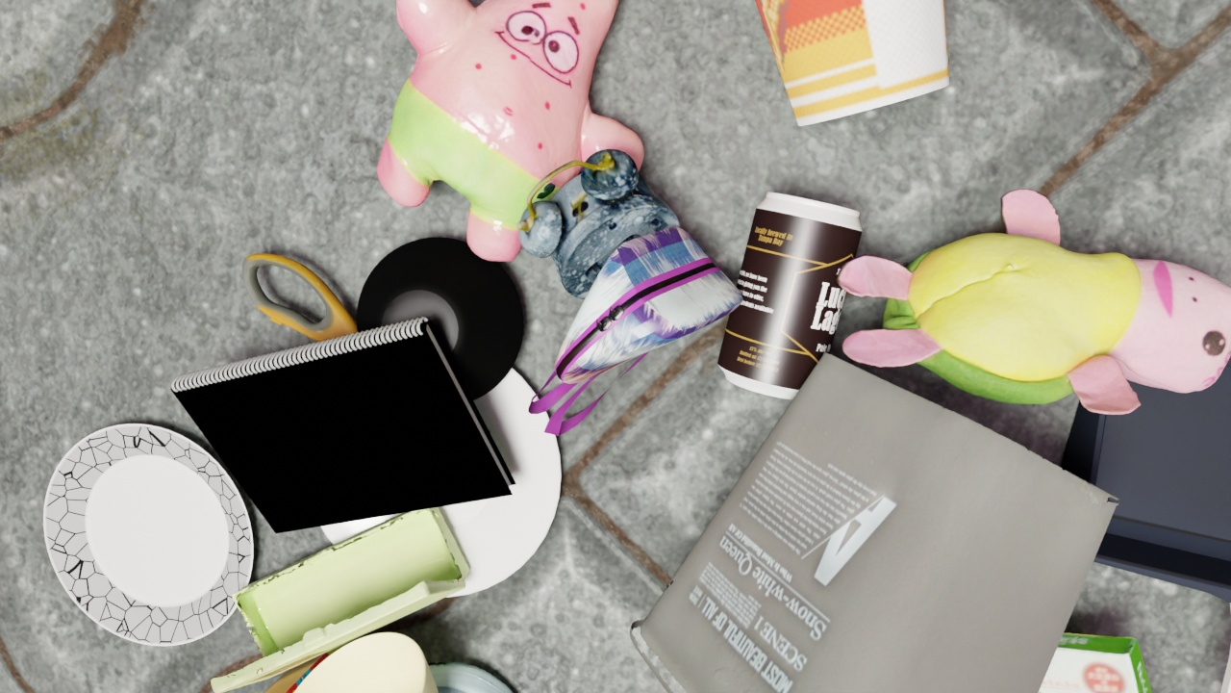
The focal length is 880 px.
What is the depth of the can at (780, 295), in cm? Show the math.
Edge pixels: (816, 200), (767, 396)
True size ≈ 13.6 cm
Size in the image = √((816 - 767)² + (396 - 200)²) = 202 px
Depth = focal length · true size / size in the image = 880 · 13.6 / 202 = 59.2 cm
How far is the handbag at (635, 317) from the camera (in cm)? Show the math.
Edge pixels: (530, 412), (721, 271)
True size ≈ 16.1 cm
Size in the image = √((721 - 530)² + (412 - 271)²) = 237 px
Depth = focal length · true size / size in the image = 880 · 16.1 / 237 = 59.8 cm
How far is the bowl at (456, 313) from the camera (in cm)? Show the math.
Edge pixels: (376, 265), (519, 353)
True size ≈ 11.8 cm
Size in the image = √((519 - 376)² + (353 - 265)²) = 168 px
Depth = focal length · true size / size in the image = 880 · 11.8 / 168 = 61.8 cm
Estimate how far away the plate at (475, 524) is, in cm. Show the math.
Edge pixels: (332, 543), (525, 379)
True size ≈ 19.6 cm
Size in the image = √((525 - 332)² + (543 - 379)²) = 253 px
Depth = focal length · true size / size in the image = 880 · 19.6 / 253 = 68.2 cm
